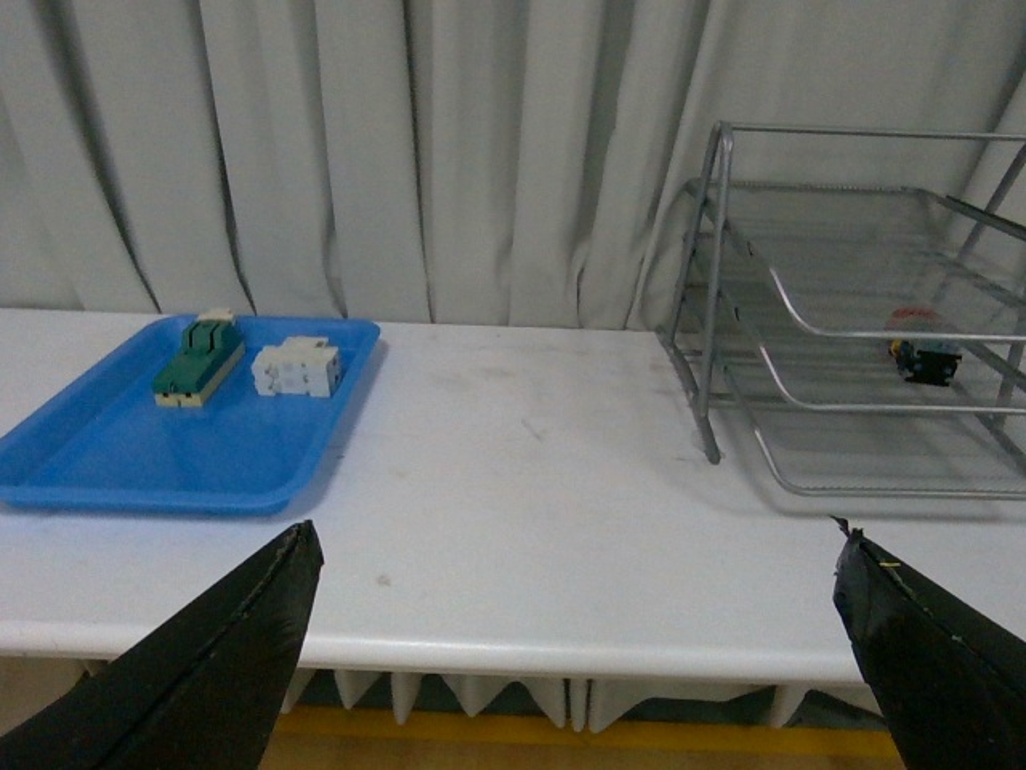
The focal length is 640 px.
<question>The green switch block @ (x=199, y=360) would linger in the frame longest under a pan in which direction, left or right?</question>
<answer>left</answer>
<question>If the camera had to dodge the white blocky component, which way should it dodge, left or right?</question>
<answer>right</answer>
